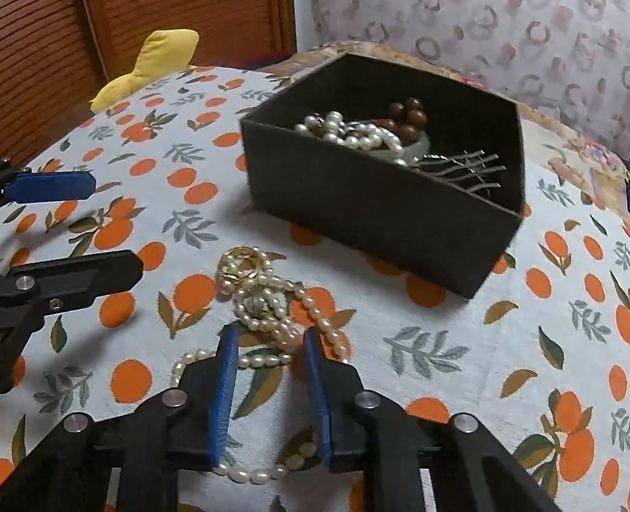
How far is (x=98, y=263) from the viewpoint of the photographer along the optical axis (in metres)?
0.102

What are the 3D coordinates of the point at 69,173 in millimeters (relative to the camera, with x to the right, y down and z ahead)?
(-147, -51, 152)

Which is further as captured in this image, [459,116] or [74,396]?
[459,116]

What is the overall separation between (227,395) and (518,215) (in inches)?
4.61

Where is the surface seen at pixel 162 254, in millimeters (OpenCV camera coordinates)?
(-81, -1, 161)

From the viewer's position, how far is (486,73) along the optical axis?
4.951ft

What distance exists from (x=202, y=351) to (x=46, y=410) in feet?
0.289

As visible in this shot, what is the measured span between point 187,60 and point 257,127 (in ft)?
1.680

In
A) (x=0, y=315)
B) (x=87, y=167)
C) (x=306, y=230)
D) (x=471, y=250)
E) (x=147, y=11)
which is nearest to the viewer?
(x=0, y=315)

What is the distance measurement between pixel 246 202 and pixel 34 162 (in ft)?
0.846

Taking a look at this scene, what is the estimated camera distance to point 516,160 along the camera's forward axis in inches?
5.25

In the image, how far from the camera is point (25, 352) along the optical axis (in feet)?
0.387

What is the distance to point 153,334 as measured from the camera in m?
0.133

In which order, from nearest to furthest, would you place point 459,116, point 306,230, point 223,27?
point 306,230 < point 459,116 < point 223,27

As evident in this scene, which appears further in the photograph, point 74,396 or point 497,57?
point 497,57

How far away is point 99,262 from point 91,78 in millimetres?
812

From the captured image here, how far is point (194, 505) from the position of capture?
88 mm

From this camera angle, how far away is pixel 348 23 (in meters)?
1.715

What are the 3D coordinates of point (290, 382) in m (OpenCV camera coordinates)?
(-0.009, 0.050, 0.123)

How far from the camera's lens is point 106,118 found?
0.903 ft

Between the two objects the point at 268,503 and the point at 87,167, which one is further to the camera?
the point at 87,167

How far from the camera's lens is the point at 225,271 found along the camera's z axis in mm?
153

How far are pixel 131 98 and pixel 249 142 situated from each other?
0.881 feet
